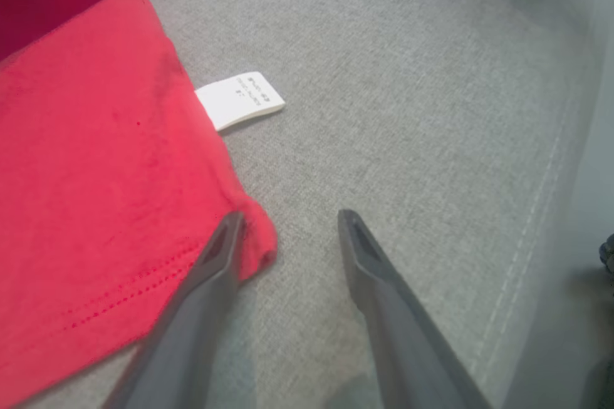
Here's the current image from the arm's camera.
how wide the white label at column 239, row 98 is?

about 3.0cm

